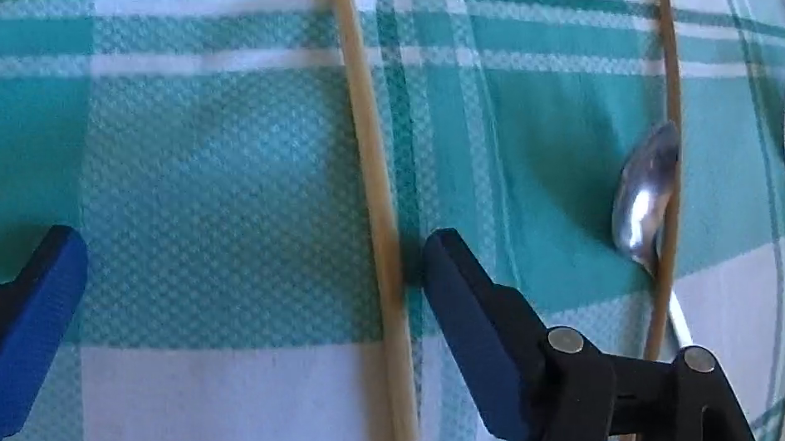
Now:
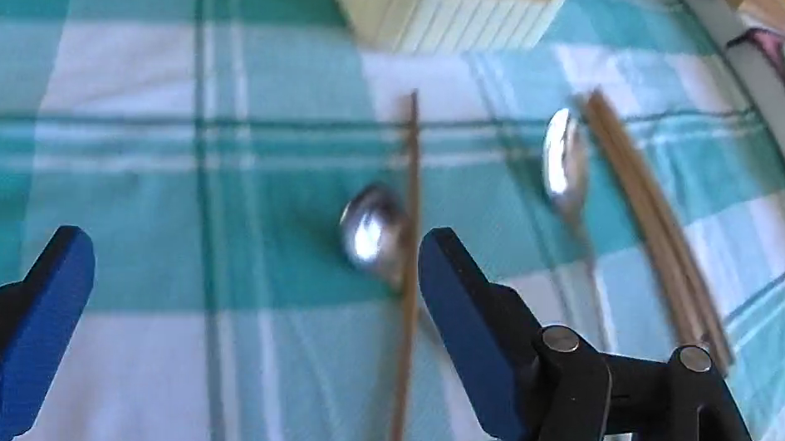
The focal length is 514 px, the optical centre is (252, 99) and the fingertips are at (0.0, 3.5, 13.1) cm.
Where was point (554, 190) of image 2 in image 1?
out of view
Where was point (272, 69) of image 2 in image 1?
out of view
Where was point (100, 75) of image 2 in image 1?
out of view
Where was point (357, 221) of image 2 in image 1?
[640, 177]
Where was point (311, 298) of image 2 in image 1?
[555, 293]
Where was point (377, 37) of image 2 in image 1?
out of view
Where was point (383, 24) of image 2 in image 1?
out of view
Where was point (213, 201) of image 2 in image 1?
[417, 124]
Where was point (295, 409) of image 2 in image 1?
out of view
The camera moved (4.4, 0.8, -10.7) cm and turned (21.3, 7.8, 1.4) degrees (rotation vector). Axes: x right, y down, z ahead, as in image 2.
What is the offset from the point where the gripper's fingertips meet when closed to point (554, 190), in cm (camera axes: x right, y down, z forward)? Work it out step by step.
Same point in image 1: out of view, so can't triangulate
Depth by eye ≈ 25.0 cm
Right of the camera ≈ 17.0 cm
Down from the camera ≈ 5.1 cm
From the fingertips = (right, down, depth) − fingertips = (17.0, 5.1, 25.0) − (0.0, 3.5, 13.1) = (17.0, 1.6, 11.9) cm
Between the fingers? no
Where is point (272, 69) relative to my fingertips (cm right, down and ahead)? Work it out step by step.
Same point in image 1: out of view, so can't triangulate
Depth by eye ≈ 28.6 cm
Right of the camera = (x − centre x) × depth ÷ focal length = (272 − 252) × 28.6 ÷ 514 = 1.1 cm
Down from the camera = (y − centre y) × depth ÷ focal length = (69 − 99) × 28.6 ÷ 514 = -1.7 cm
From the fingertips = (right, down, depth) − fingertips = (1.1, -1.7, 28.6) − (0.0, 3.5, 13.1) = (1.1, -5.2, 15.5) cm
Between the fingers? no
